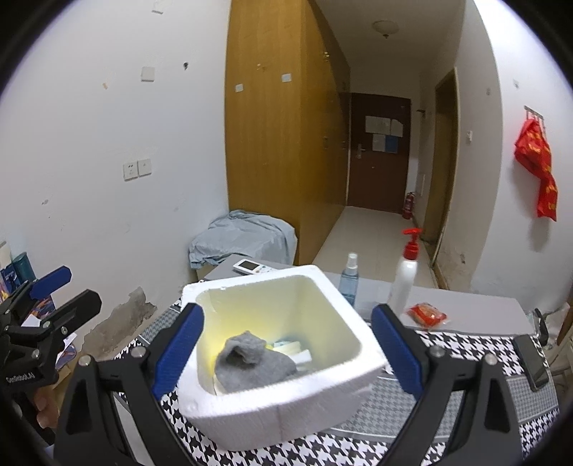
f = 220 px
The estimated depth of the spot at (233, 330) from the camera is 11.1 inches.
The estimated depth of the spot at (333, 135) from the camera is 84.6 inches.
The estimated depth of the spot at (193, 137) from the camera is 46.1 inches.
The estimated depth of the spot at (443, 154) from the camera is 77.2 inches.
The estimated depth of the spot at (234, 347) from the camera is 7.7 inches.
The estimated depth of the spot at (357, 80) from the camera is 110.5 inches.
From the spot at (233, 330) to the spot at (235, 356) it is 3.1 inches.
